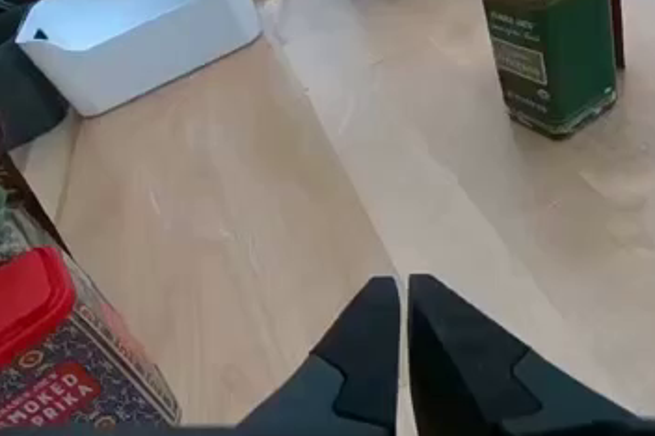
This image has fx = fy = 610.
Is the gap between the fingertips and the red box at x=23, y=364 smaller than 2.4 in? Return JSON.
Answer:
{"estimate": false}
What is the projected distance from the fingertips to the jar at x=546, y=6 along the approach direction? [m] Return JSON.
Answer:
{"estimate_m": 0.153}
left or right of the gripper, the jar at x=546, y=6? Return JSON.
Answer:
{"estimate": "right"}
